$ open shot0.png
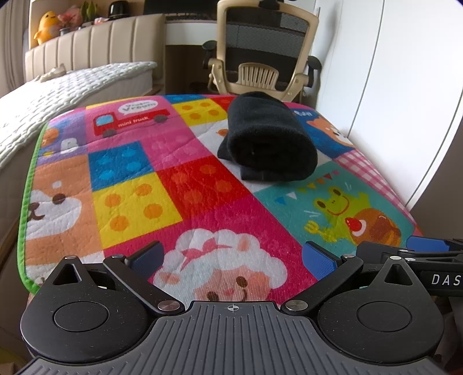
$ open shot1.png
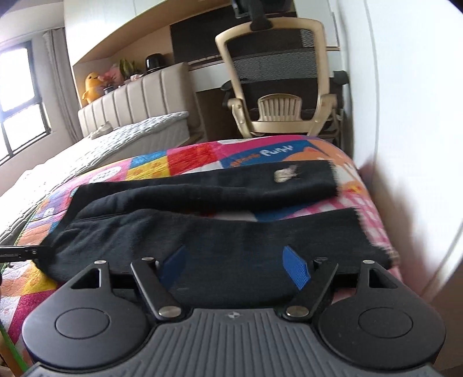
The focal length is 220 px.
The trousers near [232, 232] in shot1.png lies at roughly 23.4 cm from the camera.
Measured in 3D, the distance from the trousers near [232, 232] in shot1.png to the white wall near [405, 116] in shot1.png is 29.8 cm.
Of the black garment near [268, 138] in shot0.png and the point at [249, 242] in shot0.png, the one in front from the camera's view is the point at [249, 242] in shot0.png.
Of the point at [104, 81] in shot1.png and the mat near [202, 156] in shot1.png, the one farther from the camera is the point at [104, 81] in shot1.png.
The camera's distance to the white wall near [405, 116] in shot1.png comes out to 22.6 cm.
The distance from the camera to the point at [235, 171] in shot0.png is 30.5 cm.
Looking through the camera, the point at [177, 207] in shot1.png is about 28.7 cm away.
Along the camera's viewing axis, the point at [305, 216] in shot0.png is 25.4 cm out.
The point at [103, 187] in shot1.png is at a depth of 36.2 cm.
